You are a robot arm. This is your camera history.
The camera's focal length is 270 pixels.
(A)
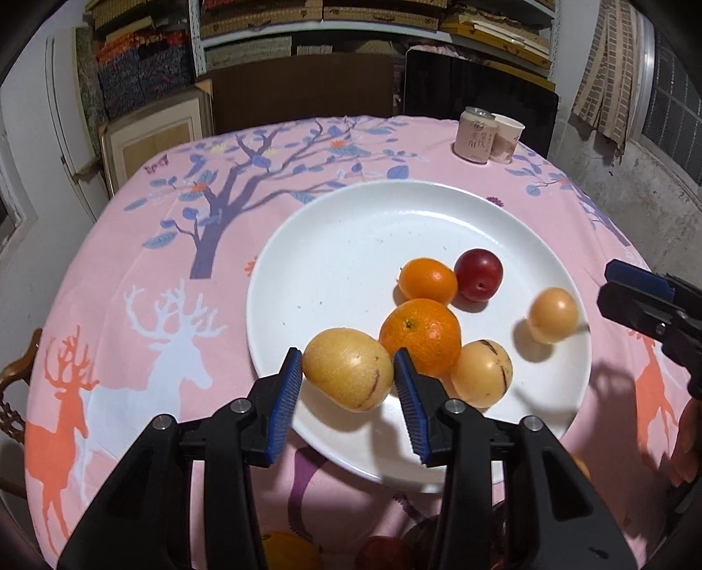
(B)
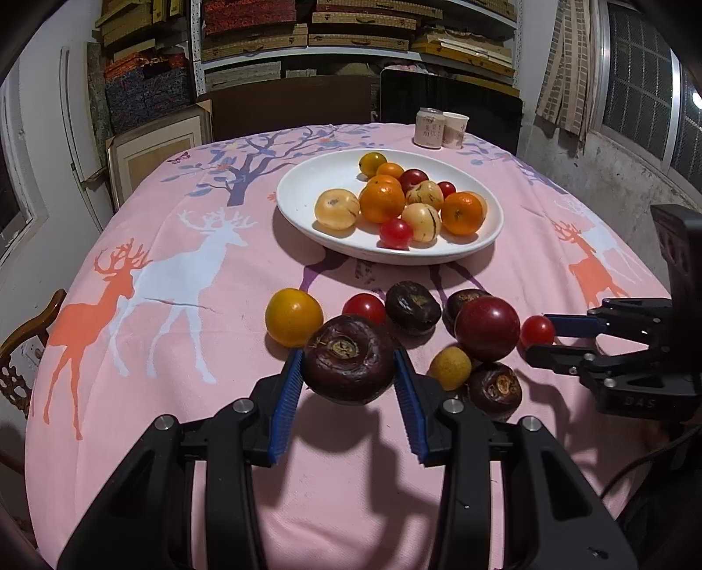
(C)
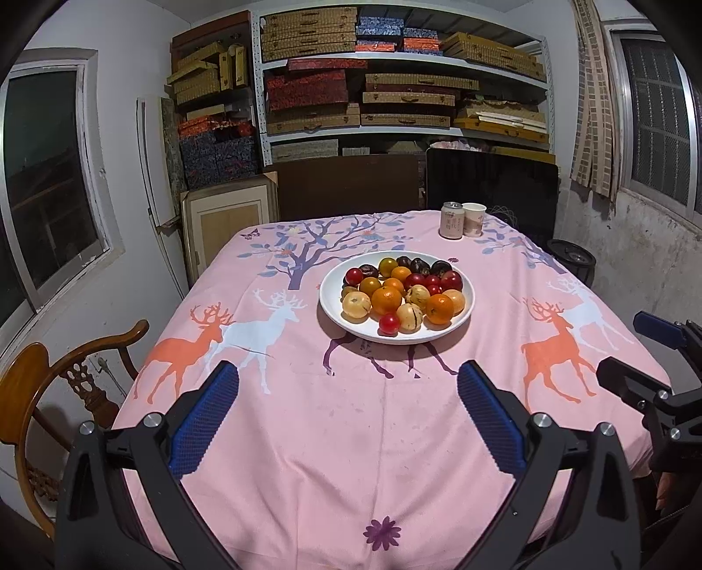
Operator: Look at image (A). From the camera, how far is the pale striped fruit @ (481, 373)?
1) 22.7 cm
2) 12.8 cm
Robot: 2)
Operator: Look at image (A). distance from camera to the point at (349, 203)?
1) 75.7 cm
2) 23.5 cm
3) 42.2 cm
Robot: 2)
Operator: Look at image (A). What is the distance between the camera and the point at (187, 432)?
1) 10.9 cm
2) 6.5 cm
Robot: 2)
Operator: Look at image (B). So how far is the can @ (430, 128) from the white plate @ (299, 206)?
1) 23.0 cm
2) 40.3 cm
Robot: 2)
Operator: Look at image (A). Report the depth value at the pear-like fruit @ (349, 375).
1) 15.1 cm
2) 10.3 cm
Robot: 2)
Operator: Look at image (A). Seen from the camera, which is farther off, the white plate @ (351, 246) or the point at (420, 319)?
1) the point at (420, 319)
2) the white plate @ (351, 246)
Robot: 2)
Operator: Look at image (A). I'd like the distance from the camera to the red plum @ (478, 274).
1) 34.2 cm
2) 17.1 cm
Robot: 2)
